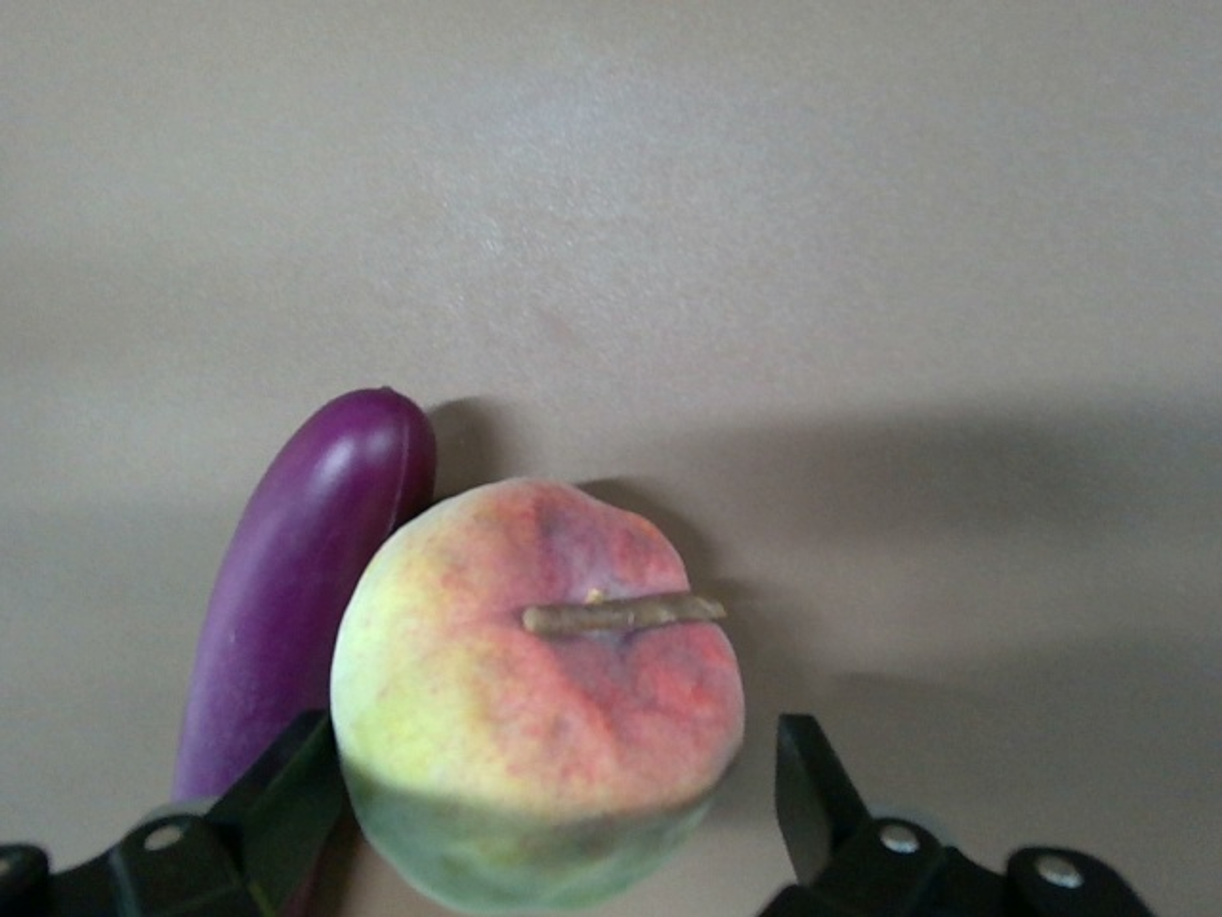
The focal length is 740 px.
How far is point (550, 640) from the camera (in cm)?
12.8
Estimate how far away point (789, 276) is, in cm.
16.3
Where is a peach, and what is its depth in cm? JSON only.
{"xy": [527, 772], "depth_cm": 11.9}
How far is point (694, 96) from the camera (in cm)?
16.2
